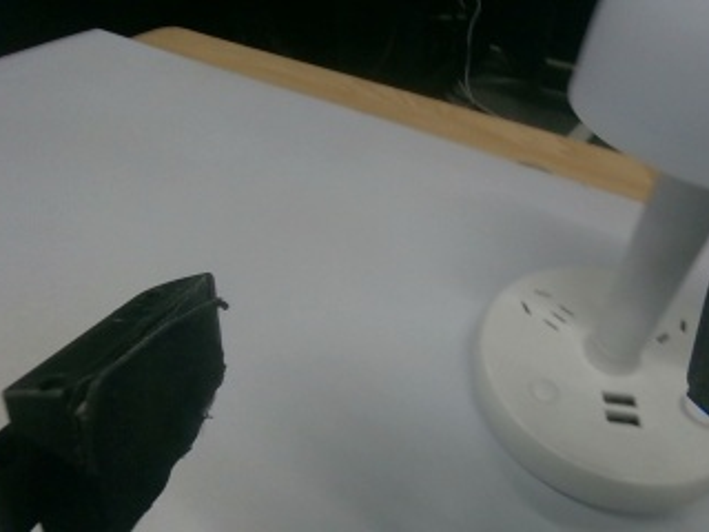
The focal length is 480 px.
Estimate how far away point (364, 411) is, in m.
0.224
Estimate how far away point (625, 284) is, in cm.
18.1
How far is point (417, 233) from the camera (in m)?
0.316
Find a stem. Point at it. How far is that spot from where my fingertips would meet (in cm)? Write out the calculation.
Where the fingertips would meet: pixel (442, 293), depth ≈ 11.2 cm
Stem: pixel (652, 275), depth ≈ 17.1 cm
Forward = object depth - fingertip depth = 17.1 - 11.2 = 5.9 cm
Right of the fingertips ≈ 8.0 cm
Down from the fingertips ≈ -0.3 cm
Straight-line distance = √(forward² + right² + down²) = √(5.9² + 8.0² + (-0.3)²) = 9.9 cm
